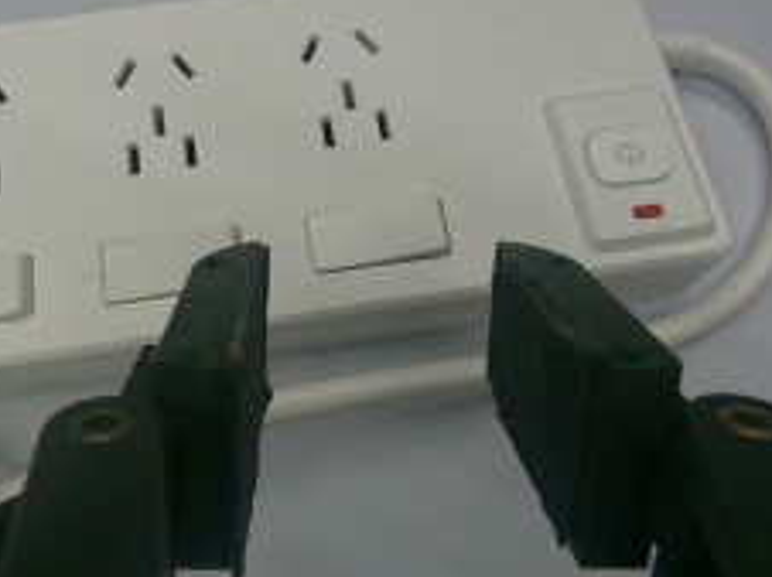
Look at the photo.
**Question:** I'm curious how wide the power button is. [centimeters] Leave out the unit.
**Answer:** 1.7

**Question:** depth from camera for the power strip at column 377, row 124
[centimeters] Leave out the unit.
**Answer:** 16.9

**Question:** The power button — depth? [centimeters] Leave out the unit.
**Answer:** 16.3

